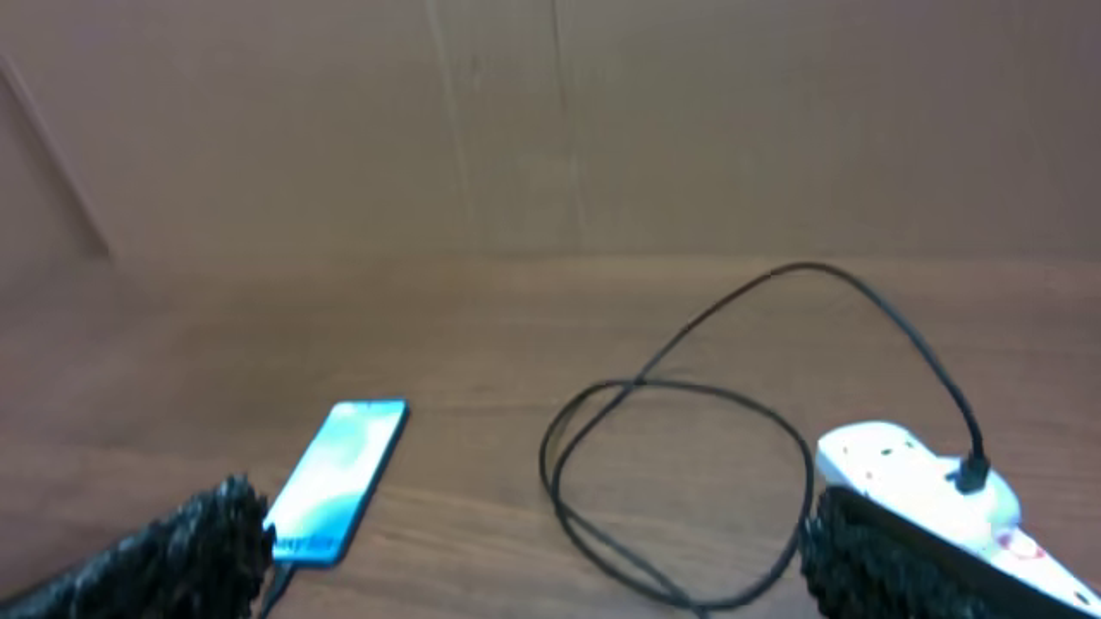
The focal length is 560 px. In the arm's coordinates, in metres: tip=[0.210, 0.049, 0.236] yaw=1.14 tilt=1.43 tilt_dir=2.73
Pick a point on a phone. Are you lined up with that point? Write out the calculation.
Phone: at (315, 514)
Going straight down, the gripper lands: below the picture
Offset right in the picture ≈ -0.204 m
Offset up in the picture ≈ 0.197 m
Picture right, in the arm's axes = (cos(yaw), sin(yaw)) = (cos(1.14), sin(1.14)) = (0.418, 0.909)
Picture up, in the arm's axes = (-sin(yaw), cos(yaw)) = (-0.909, 0.418)
Move = offset right × picture right + offset up × picture up = -0.204 × (0.418, 0.909) + 0.197 × (-0.909, 0.418) = (-0.264, -0.103) m
Target = tip + move = (0.210, 0.049) + (-0.264, -0.103) = (-0.054, -0.054) m
Distance to move = √((-0.264)² + (-0.103)²) = 0.283 m
Lined up (within 0.02 m)? 0.283 ≥ 0.02, so no
